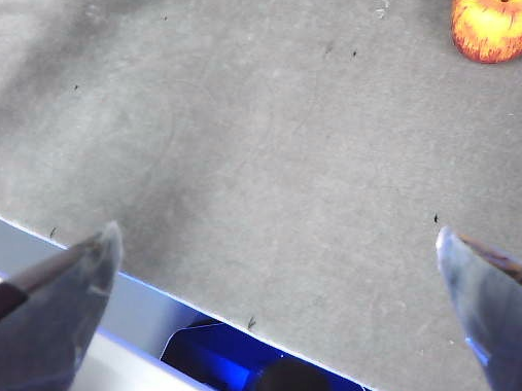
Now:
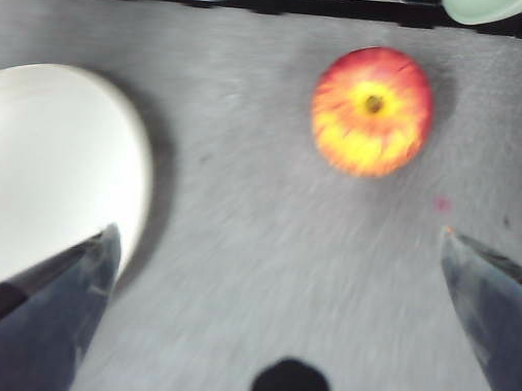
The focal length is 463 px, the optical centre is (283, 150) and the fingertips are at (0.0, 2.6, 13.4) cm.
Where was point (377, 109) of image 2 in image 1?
out of view
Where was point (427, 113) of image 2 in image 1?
out of view
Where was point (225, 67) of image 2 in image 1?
out of view
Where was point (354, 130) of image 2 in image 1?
[490, 8]
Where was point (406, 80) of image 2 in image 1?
out of view
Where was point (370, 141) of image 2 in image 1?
[502, 16]
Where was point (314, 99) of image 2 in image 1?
out of view
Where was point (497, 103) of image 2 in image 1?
out of view
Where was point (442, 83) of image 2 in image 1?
out of view
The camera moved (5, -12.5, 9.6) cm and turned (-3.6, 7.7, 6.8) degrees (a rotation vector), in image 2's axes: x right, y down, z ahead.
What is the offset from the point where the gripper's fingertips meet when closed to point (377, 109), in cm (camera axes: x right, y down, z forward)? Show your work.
In image 1: out of view, so can't triangulate
Estimated depth ≈ 24.8 cm
Right of the camera = (x − centre x) × depth / focal length = (377 − 283) × 24.8 / 463 = 5.0 cm
Down from the camera = (y − centre y) × depth / focal length = (109 − 150) × 24.8 / 463 = -2.2 cm
Offset = (right, down, depth) − fingertips = (5.0, -2.2, 24.8) − (0.0, 2.6, 13.4) = (5.0, -4.8, 11.4) cm
If I closed now, would that point be between the fingertips? no
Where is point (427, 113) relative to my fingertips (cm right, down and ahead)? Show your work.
In image 1: out of view, so can't triangulate
Estimated depth ≈ 24.7 cm
Right of the camera = (x − centre x) × depth / focal length = (427 − 283) × 24.7 / 463 = 7.7 cm
Down from the camera = (y − centre y) × depth / focal length = (113 − 150) × 24.7 / 463 = -2.0 cm
Offset = (right, down, depth) − fingertips = (7.7, -2.0, 24.7) − (0.0, 2.6, 13.4) = (7.7, -4.6, 11.3) cm
If I closed now, would that point be between the fingertips? no
